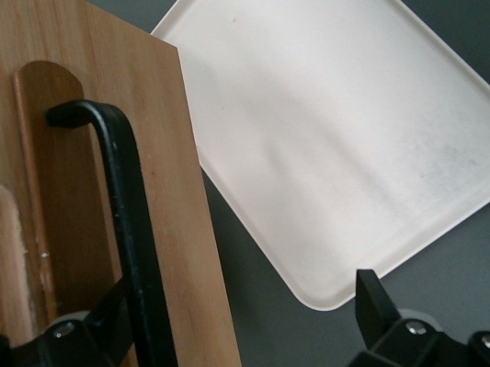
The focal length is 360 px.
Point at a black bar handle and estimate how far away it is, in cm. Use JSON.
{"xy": [133, 232], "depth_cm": 11.7}
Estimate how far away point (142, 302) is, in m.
0.11
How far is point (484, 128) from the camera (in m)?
0.31
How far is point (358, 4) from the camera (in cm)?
35.2
